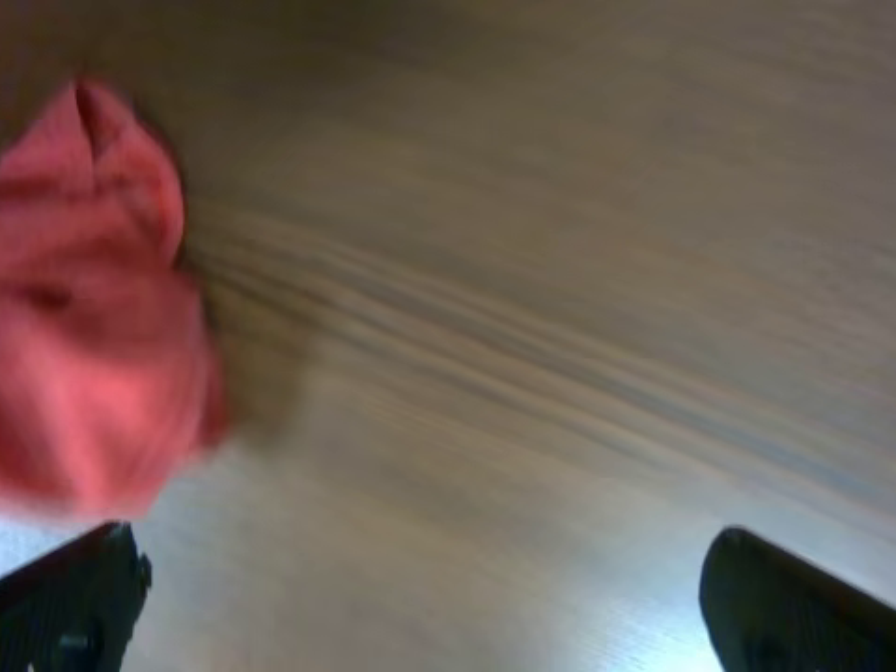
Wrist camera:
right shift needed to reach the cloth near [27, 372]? no
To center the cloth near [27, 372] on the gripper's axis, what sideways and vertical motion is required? 15.0 cm to the left, 3.6 cm down
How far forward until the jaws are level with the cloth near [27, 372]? 12.8 cm
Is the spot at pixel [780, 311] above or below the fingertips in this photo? above
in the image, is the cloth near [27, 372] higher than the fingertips yes
